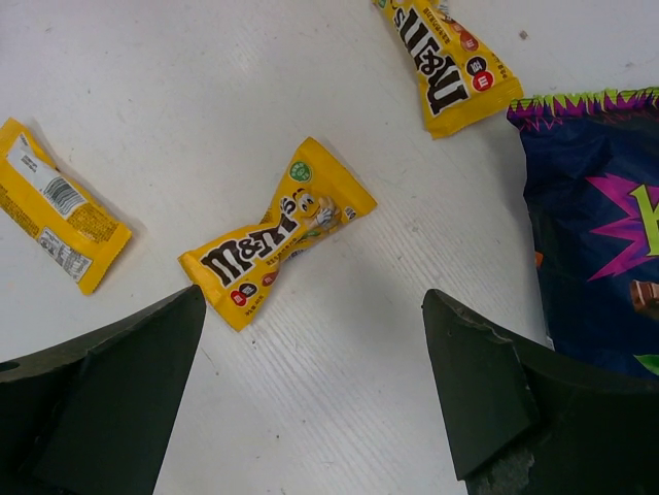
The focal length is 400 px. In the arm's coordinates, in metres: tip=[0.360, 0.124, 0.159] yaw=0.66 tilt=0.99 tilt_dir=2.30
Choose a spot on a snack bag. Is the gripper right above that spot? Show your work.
Snack bag: at (591, 144)
Going straight down, the gripper lands at: (341, 296)
Offset right in the image ~ 0.142 m
Offset up in the image ~ 0.083 m
Image right, in the arm's axes = (cos(yaw), sin(yaw)) = (cos(0.66), sin(0.66)) = (0.790, 0.613)
Image up, in the arm's axes = (-sin(yaw), cos(yaw)) = (-0.613, 0.790)
Move = offset right * image right + offset up * image up = 0.142 * (0.790, 0.613) + 0.083 * (-0.613, 0.790) = (0.061, 0.153) m
New position = tip + move = (0.360, 0.124) + (0.061, 0.153) = (0.421, 0.277) m
Length of the move = sqrt(0.061**2 + 0.153**2) = 0.165 m
Lined up (within 0.02 m)? 0.165 >= 0.02, so no
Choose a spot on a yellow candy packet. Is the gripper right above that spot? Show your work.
Yellow candy packet: at (467, 85)
Going straight down, the gripper lands at: (341, 296)
Offset right in the image ~ 0.083 m
Offset up in the image ~ 0.137 m
Image right, in the arm's axes = (cos(yaw), sin(yaw)) = (cos(0.66), sin(0.66)) = (0.790, 0.613)
Image up, in the arm's axes = (-sin(yaw), cos(yaw)) = (-0.613, 0.790)
Move = offset right * image right + offset up * image up = 0.083 * (0.790, 0.613) + 0.137 * (-0.613, 0.790) = (-0.018, 0.159) m
New position = tip + move = (0.360, 0.124) + (-0.018, 0.159) = (0.342, 0.283) m
Length of the move = sqrt((-0.018)**2 + 0.159**2) = 0.160 m
Lined up (within 0.02 m)? 0.160 >= 0.02, so no
